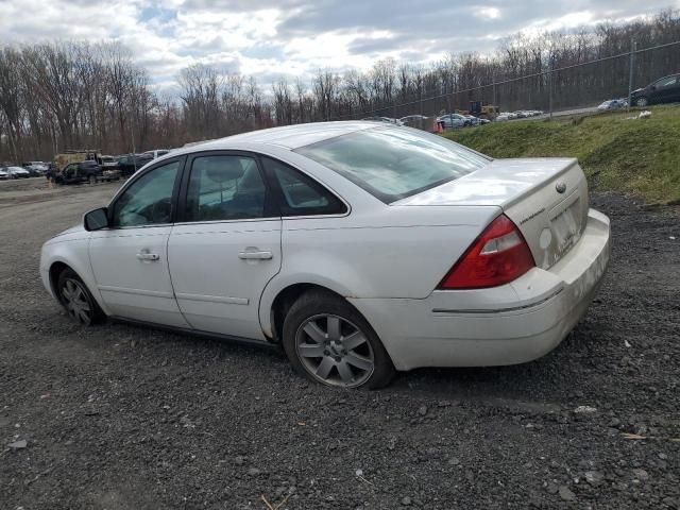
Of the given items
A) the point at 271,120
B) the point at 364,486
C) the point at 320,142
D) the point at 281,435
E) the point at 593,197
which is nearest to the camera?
the point at 364,486

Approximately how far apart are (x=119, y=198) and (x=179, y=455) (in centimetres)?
238

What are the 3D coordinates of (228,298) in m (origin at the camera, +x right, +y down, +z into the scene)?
(-0.72, 0.28, 3.54)

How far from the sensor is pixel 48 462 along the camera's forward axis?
2.89 m

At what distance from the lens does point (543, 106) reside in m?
18.7

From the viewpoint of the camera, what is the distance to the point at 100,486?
8.68ft

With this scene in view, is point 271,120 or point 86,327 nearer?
point 86,327

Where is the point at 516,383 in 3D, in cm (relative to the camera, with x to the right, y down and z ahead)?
(98, 71, 306)

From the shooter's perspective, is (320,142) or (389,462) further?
(320,142)

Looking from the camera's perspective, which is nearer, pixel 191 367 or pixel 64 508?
pixel 64 508

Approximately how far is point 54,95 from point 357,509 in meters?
87.9

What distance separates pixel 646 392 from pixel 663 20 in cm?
5336

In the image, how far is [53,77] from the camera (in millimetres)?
76062

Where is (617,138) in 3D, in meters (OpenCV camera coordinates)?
(4.72, -1.98, 9.34)

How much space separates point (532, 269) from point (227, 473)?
177 centimetres

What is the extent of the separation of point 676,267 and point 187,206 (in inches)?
158

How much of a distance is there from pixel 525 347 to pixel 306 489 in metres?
1.21

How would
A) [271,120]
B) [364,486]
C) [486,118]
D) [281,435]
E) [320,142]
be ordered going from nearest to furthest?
[364,486] < [281,435] < [320,142] < [486,118] < [271,120]

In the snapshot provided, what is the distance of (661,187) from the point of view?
714 cm

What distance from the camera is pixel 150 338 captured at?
4.56m

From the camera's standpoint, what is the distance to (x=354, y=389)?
3186mm

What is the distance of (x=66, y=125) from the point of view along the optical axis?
7912 cm

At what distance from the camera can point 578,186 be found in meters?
3.41
